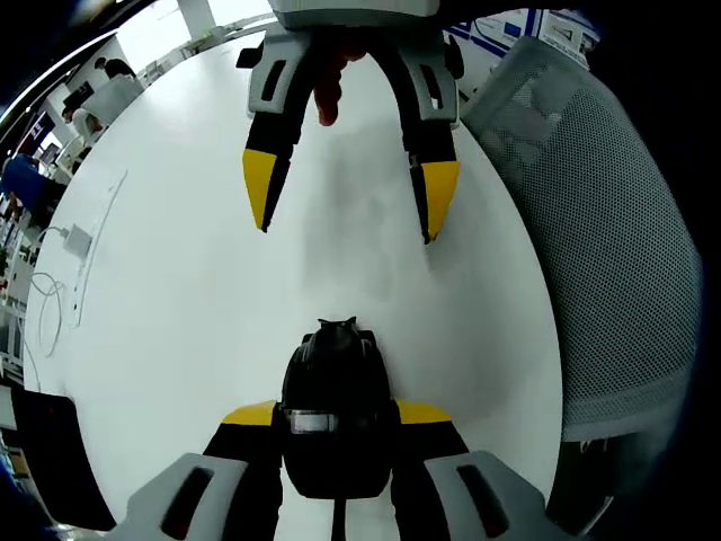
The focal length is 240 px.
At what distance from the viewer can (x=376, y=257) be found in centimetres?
18.6

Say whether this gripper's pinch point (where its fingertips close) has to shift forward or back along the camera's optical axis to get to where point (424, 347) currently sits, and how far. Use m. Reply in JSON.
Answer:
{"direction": "forward", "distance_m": 0.047}

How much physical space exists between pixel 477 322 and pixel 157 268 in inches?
12.03

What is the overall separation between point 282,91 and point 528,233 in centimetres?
26.9

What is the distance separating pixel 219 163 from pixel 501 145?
1.179 ft

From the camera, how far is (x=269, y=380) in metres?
0.158

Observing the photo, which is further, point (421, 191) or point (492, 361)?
point (492, 361)

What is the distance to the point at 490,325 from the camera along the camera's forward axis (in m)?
0.165

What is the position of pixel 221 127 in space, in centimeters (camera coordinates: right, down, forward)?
(-19.3, -24.5, 27.2)

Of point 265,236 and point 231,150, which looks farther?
point 231,150

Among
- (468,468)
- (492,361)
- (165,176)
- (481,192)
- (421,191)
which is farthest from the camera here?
(165,176)

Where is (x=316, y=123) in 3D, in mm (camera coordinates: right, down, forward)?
(-39, -208, 253)

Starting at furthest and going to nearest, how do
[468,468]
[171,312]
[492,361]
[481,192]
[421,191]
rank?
[481,192]
[171,312]
[492,361]
[421,191]
[468,468]

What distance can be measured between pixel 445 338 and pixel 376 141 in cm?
21.9

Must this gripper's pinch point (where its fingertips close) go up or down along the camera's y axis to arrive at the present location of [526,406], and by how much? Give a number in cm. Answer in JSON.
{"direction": "down", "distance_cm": 4.2}

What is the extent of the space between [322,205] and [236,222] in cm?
8.4

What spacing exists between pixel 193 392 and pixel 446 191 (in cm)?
23.2

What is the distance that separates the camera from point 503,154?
22.2cm

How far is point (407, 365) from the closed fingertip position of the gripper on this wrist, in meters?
0.058

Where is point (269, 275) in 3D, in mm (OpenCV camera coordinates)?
(-61, -9, 185)

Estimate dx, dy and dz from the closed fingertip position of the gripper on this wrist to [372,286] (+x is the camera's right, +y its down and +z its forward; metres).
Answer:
(0.016, -0.058, 0.063)

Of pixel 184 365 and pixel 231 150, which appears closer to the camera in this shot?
pixel 184 365

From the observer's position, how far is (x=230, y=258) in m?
0.192

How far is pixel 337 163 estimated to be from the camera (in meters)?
0.223

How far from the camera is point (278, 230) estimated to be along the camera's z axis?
19.8cm

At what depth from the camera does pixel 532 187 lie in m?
0.194

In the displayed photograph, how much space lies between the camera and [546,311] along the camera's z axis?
16.4 cm
